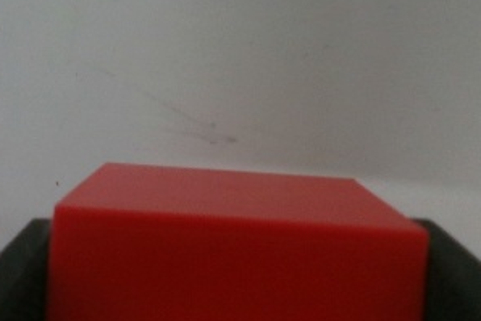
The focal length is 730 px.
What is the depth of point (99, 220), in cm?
10.0
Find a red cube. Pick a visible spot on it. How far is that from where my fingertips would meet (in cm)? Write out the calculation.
Where the fingertips would meet: at (218, 279), depth: about 11.9 cm
Red cube: at (225, 270), depth: about 9.9 cm
Forward = object depth - fingertip depth = 9.9 - 11.9 = -2.0 cm
Right of the fingertips: about 0.0 cm
Down from the fingertips: about -0.7 cm
Distance = sqrt(forward^2 + right^2 + down^2) = sqrt((-2.0)^2 + 0.0^2 + (-0.7)^2) = 2.1 cm
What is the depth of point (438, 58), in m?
0.179
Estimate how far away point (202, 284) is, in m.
0.099
